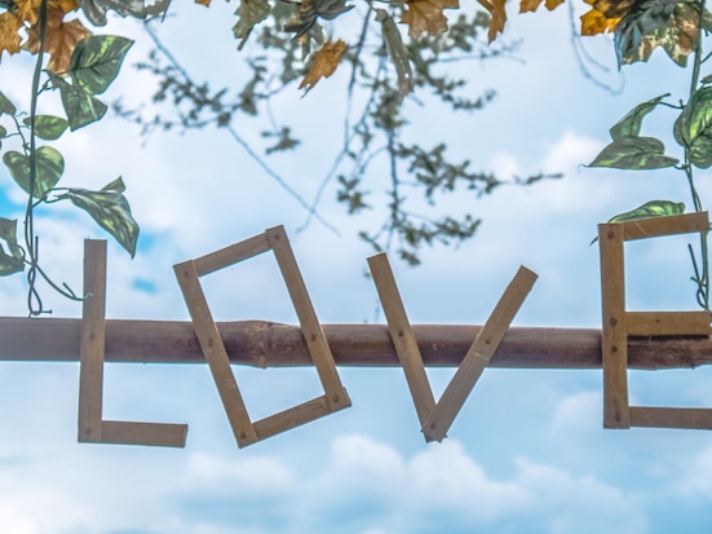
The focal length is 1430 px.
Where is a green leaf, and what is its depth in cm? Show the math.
Pixel: (397, 53)
Opposite edges: (384, 10), (408, 92)
Size in pixels = sqrt((408 - 384)**2 + (92 - 10)**2) = 85 px
True size ~ 10.6 cm
Distance from the camera = focal length * true size / size in pixels = 1430 * 10.6 / 85 = 178.3 cm
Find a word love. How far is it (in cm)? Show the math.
Pixel: (399, 336)
Opposite edges: (84, 357), (710, 326)
Size in pixels = sqrt((710 - 84)**2 + (357 - 326)**2) = 627 px
True size ~ 78.7 cm
Distance from the camera = focal length * true size / size in pixels = 1430 * 78.7 / 627 = 179.5 cm
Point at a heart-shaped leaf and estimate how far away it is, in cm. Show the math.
Pixel: (635, 154)
Opposite edges: (588, 166), (675, 158)
Size in pixels = sqrt((675 - 588)**2 + (166 - 158)**2) = 87 px
True size ~ 11.1 cm
Distance from the camera = focal length * true size / size in pixels = 1430 * 11.1 / 87 = 182.4 cm
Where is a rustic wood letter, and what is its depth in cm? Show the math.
Pixel: (221, 354)
Opposite edges: (226, 248), (293, 427)
Size in pixels = sqrt((293 - 226)**2 + (427 - 248)**2) = 191 px
True size ~ 24.0 cm
Distance from the camera = focal length * true size / size in pixels = 1430 * 24.0 / 191 = 179.7 cm
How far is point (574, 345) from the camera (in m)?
1.796
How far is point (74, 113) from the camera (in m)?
1.830
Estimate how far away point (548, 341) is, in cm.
179.4
